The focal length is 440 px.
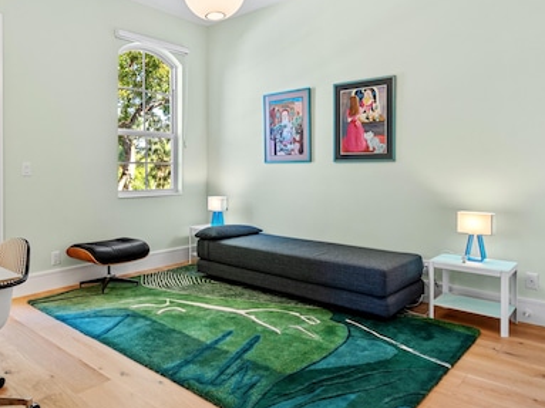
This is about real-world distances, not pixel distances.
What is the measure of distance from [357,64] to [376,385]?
2751 mm

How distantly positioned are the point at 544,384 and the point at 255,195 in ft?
9.85

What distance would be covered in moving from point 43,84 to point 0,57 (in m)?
0.41

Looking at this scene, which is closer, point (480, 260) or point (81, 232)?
point (480, 260)

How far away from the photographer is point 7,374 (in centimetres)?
225

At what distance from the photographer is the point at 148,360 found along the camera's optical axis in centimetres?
250

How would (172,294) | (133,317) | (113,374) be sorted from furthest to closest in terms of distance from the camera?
(172,294), (133,317), (113,374)

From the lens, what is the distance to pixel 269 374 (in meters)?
2.41

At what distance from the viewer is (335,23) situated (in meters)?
4.13

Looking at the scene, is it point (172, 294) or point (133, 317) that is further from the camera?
point (172, 294)

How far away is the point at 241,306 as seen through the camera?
349 cm

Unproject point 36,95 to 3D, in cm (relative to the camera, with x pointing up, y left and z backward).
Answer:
(94, 206, -354)

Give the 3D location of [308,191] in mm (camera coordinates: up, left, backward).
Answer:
(136, -331, -4463)

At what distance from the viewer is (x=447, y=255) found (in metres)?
3.59

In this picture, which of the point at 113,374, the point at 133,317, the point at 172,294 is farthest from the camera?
the point at 172,294

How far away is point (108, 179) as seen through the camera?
4.21 metres

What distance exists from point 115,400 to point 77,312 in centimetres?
134

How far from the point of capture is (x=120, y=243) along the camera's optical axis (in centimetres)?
396

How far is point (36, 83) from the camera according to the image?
3.53 meters

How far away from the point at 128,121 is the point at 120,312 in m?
2.13

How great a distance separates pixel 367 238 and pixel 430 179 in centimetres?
74

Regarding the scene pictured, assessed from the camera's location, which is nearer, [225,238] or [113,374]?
[113,374]

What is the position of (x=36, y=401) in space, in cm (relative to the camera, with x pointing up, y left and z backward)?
(-94, 112, -202)
